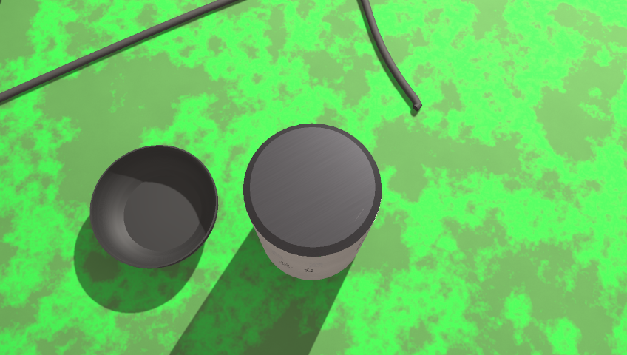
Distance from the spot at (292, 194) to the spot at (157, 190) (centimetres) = 14.9
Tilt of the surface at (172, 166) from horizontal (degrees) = 41
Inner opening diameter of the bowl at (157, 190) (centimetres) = 8.4
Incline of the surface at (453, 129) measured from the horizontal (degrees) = 0
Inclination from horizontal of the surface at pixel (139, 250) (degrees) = 34
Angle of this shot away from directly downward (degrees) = 18
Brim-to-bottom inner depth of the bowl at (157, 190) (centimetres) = 2.3
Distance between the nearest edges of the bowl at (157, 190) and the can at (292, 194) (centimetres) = 2.8
